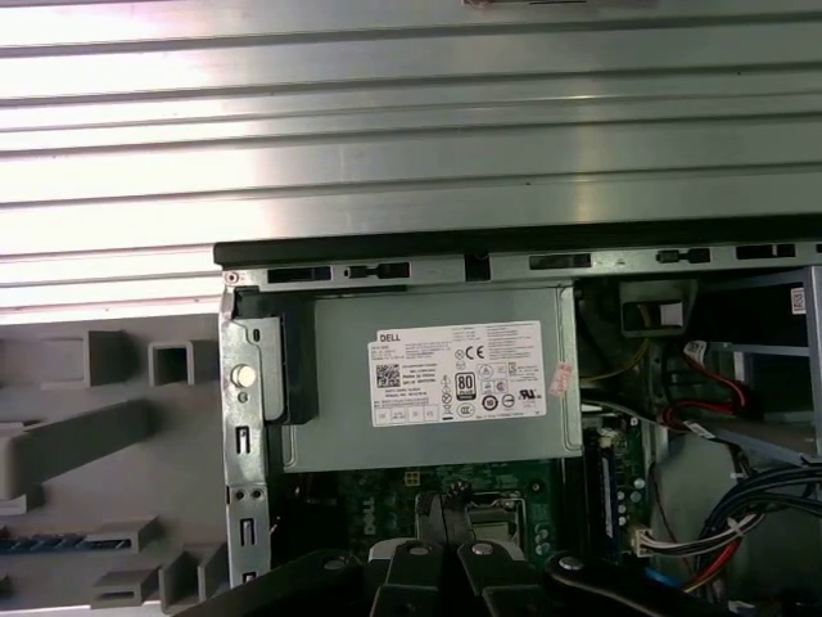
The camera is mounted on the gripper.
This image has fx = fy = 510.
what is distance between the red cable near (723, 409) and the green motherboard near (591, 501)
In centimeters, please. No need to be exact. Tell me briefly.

Looks like 11 cm.

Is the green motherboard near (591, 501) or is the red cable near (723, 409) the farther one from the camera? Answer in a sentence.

The more distant is the green motherboard.

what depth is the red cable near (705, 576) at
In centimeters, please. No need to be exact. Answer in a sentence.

The camera is 32 cm from the red cable near (705, 576).

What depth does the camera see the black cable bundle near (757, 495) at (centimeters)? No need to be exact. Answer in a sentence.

Its depth is about 31 cm.

